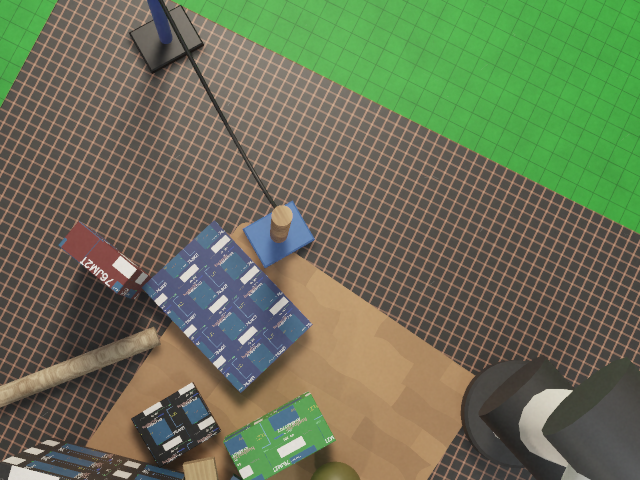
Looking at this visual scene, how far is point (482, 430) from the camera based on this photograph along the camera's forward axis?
1438 millimetres

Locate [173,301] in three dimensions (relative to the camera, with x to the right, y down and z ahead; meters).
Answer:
(-0.185, 0.078, 1.436)

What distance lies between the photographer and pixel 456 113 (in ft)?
7.097

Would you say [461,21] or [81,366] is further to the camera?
[461,21]

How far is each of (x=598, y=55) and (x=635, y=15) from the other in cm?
10.9

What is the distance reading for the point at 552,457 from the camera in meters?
1.165

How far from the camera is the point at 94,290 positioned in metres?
1.464

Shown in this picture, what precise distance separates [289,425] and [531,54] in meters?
1.085

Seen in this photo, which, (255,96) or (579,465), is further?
(255,96)

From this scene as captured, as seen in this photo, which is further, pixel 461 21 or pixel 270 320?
pixel 461 21

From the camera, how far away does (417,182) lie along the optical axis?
4.919 feet

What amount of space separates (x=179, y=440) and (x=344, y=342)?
0.244 meters

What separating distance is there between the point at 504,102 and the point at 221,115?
39.20 inches

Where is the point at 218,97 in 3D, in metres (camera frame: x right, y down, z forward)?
(-0.133, -0.187, 1.495)

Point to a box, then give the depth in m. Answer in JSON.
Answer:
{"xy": [279, 439], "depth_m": 1.375}

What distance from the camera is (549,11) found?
7.188ft

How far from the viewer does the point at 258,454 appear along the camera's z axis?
4.502 ft

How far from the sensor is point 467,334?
4.872 feet
